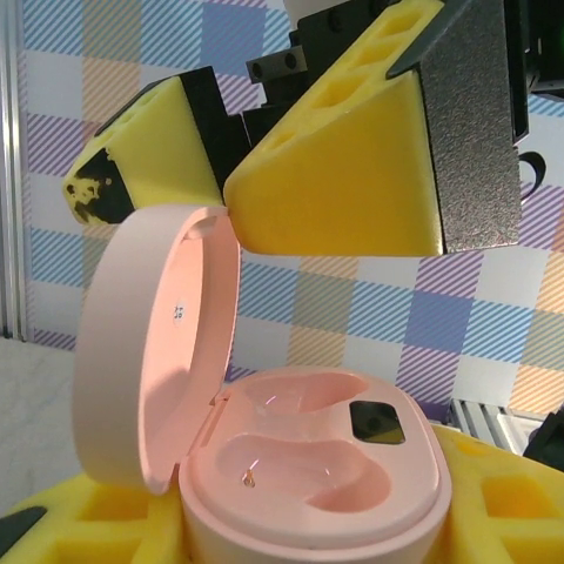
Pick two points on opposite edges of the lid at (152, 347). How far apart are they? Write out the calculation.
Physical size ≈ 4.0 cm
Edge pixels: (125, 484), (181, 206)
Size in pixels = sqrt((181 - 125)^2 + (484 - 206)^2) = 284 px
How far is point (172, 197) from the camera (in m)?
0.174
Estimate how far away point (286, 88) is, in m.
0.181
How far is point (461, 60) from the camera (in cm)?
8.0
